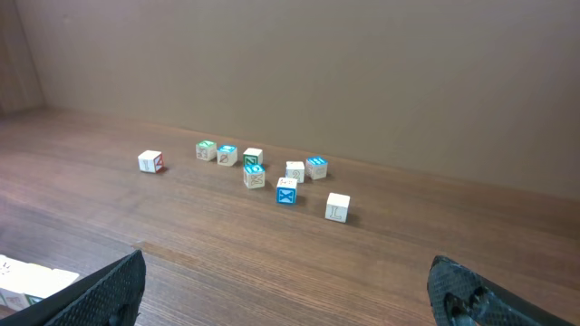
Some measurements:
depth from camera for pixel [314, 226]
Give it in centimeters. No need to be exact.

~42 centimeters

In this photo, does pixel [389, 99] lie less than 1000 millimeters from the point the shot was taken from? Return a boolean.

true

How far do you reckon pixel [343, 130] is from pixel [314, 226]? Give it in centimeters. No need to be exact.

~27 centimeters

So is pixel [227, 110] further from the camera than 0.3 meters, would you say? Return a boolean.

true

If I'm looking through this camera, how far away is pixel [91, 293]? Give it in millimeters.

~69 millimeters

